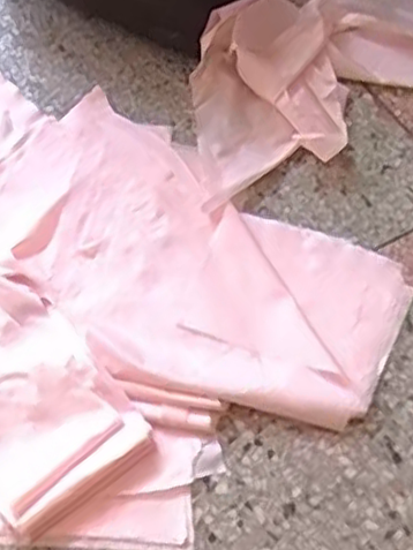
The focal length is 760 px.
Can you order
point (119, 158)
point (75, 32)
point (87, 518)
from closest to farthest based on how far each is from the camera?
point (87, 518), point (119, 158), point (75, 32)

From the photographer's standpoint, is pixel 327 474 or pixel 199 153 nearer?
pixel 327 474

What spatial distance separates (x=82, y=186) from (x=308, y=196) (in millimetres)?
268

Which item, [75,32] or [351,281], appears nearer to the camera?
[351,281]

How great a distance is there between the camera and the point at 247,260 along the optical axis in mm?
866

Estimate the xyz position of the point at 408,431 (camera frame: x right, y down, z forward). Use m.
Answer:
(0.195, 0.150, 0.792)

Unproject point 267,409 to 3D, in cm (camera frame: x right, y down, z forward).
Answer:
(5.9, 13.1, 78.8)

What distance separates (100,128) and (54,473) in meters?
0.422

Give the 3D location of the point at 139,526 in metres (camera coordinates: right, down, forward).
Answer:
(-0.064, 0.231, 0.741)

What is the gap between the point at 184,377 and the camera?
79.3 cm

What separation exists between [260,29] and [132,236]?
1.046 ft

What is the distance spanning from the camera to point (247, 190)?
909 mm

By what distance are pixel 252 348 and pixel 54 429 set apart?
0.707ft

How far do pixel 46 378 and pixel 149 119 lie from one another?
0.358 metres

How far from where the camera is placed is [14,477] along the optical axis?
0.750 m

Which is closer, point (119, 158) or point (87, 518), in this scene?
point (87, 518)

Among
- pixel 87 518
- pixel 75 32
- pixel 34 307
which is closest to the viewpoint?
pixel 87 518

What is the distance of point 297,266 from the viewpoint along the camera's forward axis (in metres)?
0.864

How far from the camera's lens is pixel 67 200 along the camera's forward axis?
34.84 inches

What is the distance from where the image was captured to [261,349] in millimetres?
814

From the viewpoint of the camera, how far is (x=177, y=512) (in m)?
0.748

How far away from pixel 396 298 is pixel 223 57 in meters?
0.365

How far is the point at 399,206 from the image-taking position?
90.7 cm
